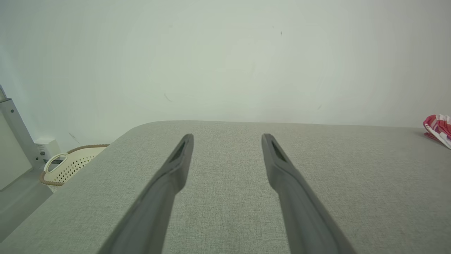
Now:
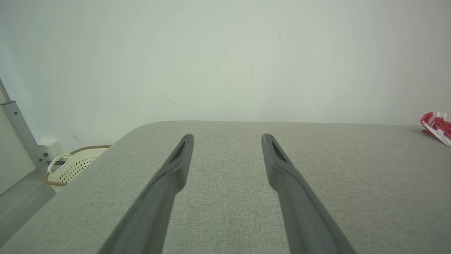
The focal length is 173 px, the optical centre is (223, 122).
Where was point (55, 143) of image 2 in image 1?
[52, 141]
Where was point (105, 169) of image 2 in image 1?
[101, 171]
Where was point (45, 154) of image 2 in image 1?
[42, 153]
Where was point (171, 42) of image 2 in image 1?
[171, 41]
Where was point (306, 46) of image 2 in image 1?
[308, 46]
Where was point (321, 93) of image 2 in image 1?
[323, 94]
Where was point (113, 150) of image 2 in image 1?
[110, 150]
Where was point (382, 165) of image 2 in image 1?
[386, 169]
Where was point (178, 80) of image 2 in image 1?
[178, 79]
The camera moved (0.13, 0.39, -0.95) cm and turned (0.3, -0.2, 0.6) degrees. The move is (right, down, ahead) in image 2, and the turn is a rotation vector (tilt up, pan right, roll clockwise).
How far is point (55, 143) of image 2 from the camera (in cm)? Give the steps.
In image 1: (52, 141)
Lens distortion: too large to triangulate
Estimated depth: about 76.8 cm
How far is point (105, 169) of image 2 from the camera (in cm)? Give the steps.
In image 1: (101, 171)
Lens distortion: small
Without the rotation = (101, 171) rotated by (-0.3, 0.2, -0.6) degrees = (102, 173)
Parallax in y = 173 - 169 = 4 px, too small to triangulate
Estimated depth: about 31.4 cm
